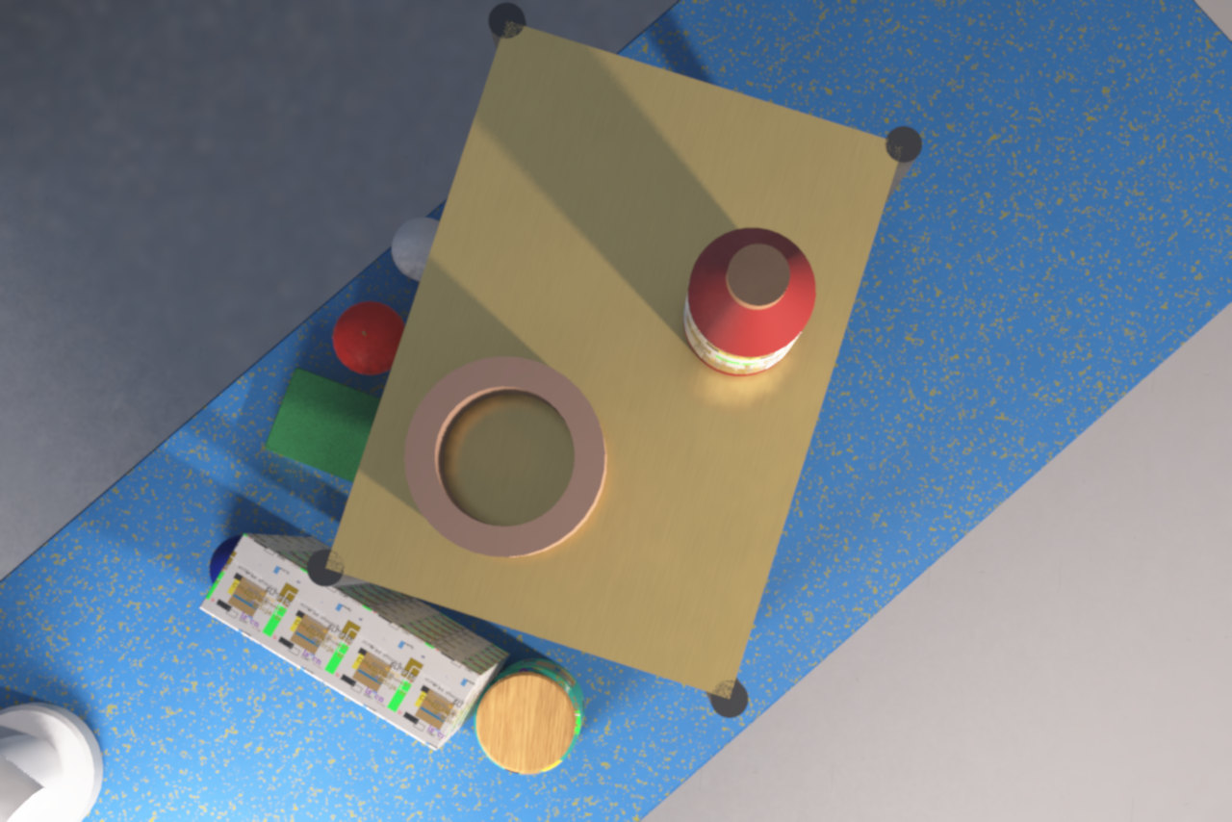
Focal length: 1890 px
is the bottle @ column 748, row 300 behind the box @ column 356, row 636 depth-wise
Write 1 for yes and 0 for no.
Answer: 0
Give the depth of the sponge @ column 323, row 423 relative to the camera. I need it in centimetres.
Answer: 158 cm
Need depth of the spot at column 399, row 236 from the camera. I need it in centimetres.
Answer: 157 cm
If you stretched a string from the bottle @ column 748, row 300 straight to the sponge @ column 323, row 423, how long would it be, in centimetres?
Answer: 75 cm
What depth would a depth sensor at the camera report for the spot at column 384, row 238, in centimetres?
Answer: 241 cm
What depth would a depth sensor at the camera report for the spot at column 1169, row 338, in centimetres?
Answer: 160 cm
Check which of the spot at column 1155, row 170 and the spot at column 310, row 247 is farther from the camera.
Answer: the spot at column 310, row 247
